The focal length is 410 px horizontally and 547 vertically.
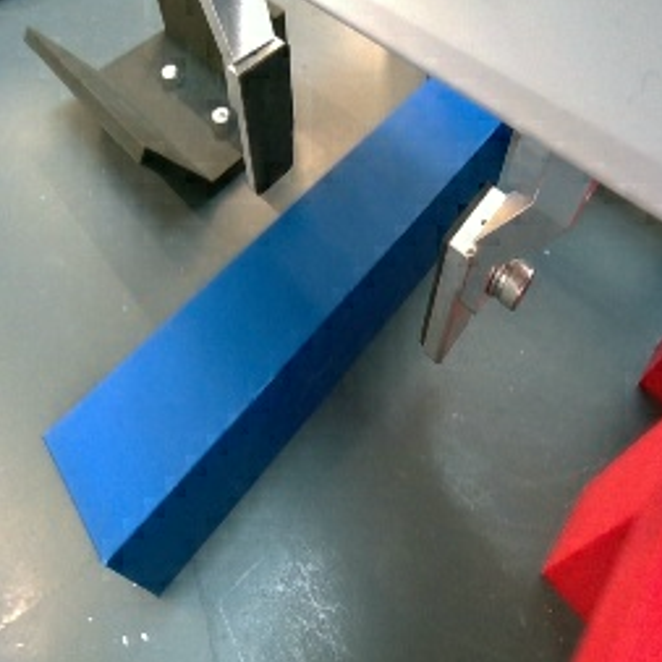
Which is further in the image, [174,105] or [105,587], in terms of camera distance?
[174,105]

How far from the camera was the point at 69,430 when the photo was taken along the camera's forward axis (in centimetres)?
11.4

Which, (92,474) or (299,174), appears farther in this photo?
(299,174)

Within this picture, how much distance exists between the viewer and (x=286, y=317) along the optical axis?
0.423ft

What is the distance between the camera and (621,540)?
0.094m

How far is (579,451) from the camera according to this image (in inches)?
5.73

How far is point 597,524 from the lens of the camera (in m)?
0.105

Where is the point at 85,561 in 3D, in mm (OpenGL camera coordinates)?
(-82, -58, -134)

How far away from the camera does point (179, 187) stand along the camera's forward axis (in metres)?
0.212

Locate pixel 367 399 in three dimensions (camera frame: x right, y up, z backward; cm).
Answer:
(1.4, -2.0, -15.7)

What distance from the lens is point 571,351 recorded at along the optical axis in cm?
16.3

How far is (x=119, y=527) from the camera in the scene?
0.336 feet

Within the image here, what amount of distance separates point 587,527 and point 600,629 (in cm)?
5.0

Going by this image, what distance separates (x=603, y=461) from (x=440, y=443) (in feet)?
0.185

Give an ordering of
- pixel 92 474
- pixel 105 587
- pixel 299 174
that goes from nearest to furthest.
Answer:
1. pixel 92 474
2. pixel 105 587
3. pixel 299 174

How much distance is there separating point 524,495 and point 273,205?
14.5 cm

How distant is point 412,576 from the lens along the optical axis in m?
0.129

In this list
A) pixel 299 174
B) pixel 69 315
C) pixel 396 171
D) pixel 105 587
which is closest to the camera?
pixel 105 587

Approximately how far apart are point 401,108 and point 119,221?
0.142 meters

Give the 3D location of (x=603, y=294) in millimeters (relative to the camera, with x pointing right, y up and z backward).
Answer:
(116, 12, -175)

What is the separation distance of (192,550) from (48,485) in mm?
60

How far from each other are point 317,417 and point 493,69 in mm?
110

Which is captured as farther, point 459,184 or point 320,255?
point 459,184
